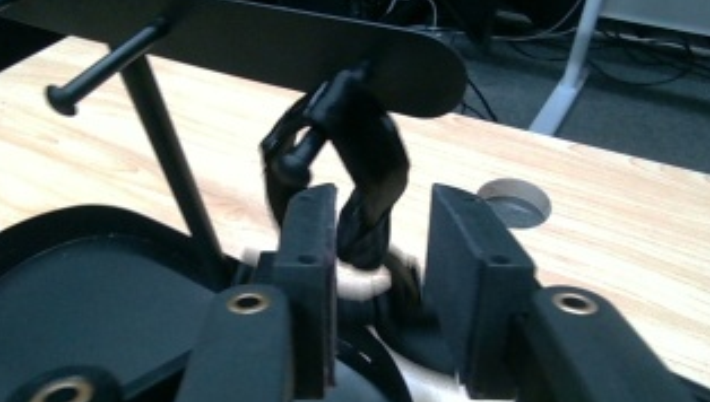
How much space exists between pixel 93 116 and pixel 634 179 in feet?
1.49

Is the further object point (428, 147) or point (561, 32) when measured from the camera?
point (561, 32)

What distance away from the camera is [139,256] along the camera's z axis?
317 mm

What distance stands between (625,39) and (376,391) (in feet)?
5.99

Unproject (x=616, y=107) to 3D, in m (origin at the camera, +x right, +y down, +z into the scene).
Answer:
(0.756, -0.272, 1.444)

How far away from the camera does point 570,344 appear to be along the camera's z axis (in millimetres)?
62

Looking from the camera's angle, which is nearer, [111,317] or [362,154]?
[362,154]

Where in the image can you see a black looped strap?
(369, 181)

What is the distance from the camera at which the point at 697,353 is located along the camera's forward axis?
25.2 cm

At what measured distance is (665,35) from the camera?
1643 millimetres

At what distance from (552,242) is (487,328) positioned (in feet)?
0.83

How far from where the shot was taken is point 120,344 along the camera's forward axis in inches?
10.72

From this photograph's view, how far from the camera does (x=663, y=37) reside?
1.65 meters

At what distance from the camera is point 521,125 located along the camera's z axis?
55.75 inches

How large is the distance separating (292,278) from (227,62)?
9.3 cm

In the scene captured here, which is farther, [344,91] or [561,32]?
[561,32]

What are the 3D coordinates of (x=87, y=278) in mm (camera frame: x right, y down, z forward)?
(-171, 50, 307)

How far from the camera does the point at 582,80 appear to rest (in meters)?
1.50
